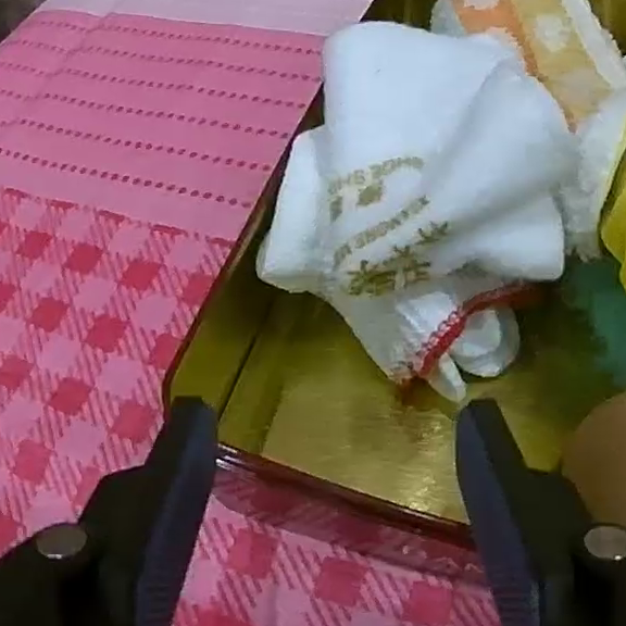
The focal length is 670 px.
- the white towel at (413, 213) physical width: 3.2 inches
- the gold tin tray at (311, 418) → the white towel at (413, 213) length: 3.1 inches
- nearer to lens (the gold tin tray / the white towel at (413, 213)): The white towel
